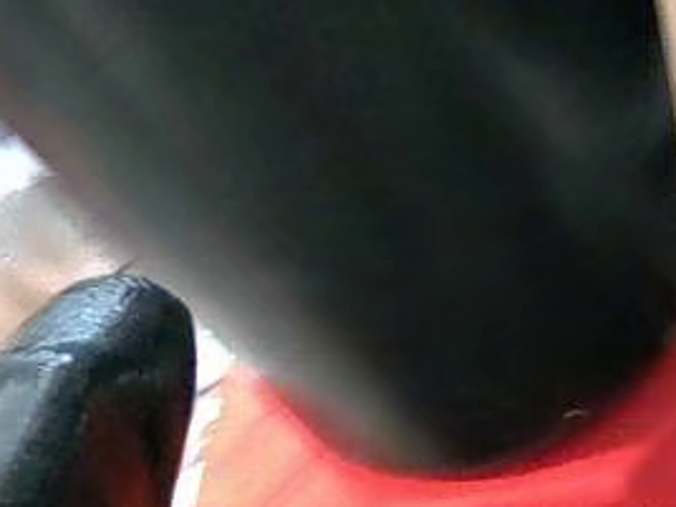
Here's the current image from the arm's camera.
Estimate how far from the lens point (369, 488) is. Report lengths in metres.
0.503m
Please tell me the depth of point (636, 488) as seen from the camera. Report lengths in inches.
17.7in
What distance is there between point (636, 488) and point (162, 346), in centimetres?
40.2cm
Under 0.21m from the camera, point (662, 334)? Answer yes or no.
no
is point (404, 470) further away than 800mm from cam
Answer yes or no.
no
